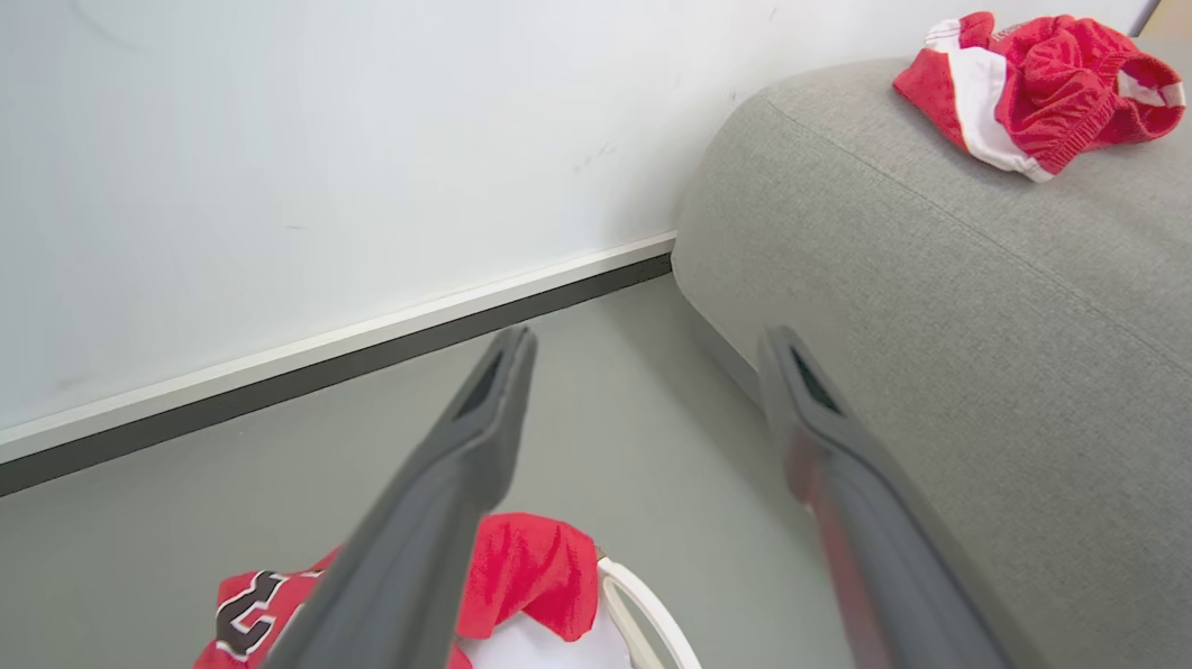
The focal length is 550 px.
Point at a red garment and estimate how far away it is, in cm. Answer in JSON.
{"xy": [1039, 92], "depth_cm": 36.4}
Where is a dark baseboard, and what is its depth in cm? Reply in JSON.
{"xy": [439, 337], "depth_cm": 62.5}
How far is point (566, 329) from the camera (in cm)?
69.1
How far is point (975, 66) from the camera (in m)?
0.396
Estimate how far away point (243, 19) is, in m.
0.355
